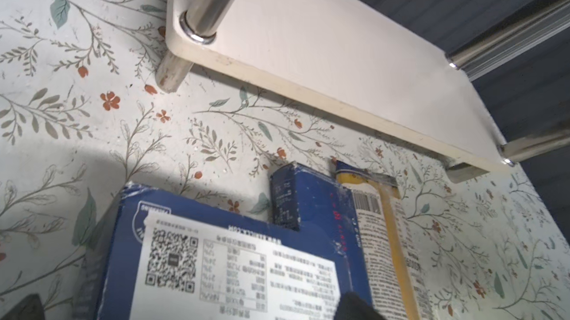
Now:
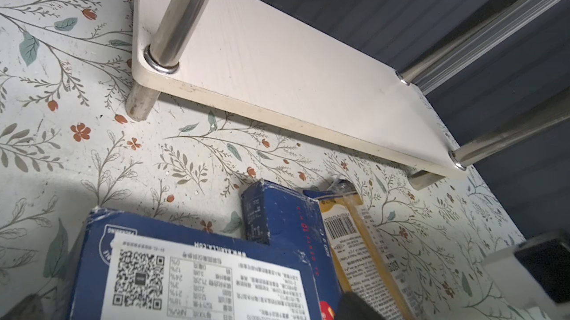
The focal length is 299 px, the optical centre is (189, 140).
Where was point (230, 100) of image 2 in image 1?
[267, 76]
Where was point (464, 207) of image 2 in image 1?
[504, 205]
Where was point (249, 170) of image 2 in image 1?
[280, 151]
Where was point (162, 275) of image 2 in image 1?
[195, 257]
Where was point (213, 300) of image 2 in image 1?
[247, 287]
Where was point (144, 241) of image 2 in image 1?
[178, 221]
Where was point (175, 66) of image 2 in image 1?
[212, 35]
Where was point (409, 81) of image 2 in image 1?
[458, 66]
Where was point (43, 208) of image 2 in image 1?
[72, 176]
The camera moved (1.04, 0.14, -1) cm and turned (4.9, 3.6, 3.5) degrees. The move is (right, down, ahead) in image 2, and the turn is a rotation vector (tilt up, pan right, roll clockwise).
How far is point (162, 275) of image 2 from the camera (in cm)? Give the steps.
In image 1: (195, 257)
Lens distortion: small, but non-square pixels can throw off triangulation
Depth ≈ 13.7 cm
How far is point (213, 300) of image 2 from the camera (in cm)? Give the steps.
In image 1: (247, 287)
Lens distortion: small, but non-square pixels can throw off triangulation
Depth ≈ 14.2 cm
